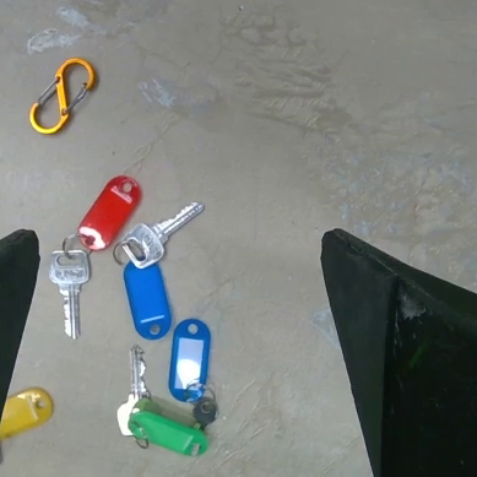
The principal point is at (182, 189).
(1) Estimate where the orange S-clip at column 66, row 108 is relative to the camera in 3D, returning x, y, z in millimeters with axes x right, y down, z forward.
Solution: (-70, -49, 290)
